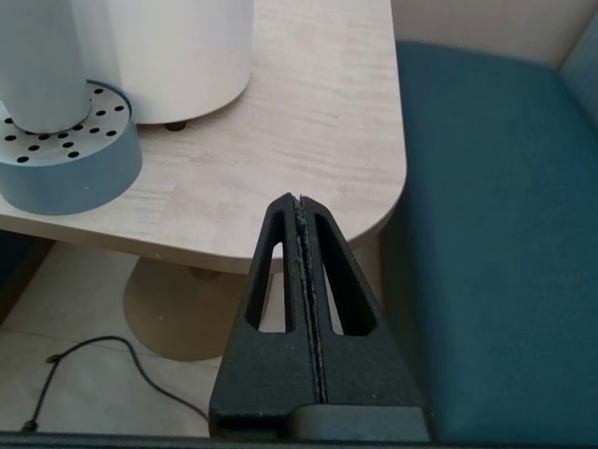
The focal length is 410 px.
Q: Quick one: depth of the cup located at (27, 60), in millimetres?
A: 248 mm
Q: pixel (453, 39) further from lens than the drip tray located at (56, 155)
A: yes
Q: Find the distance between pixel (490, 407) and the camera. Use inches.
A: 21.3 in
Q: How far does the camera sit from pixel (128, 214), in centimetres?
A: 30.6 cm
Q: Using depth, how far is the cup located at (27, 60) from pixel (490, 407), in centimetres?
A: 61.3 cm
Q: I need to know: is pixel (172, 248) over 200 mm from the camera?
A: yes
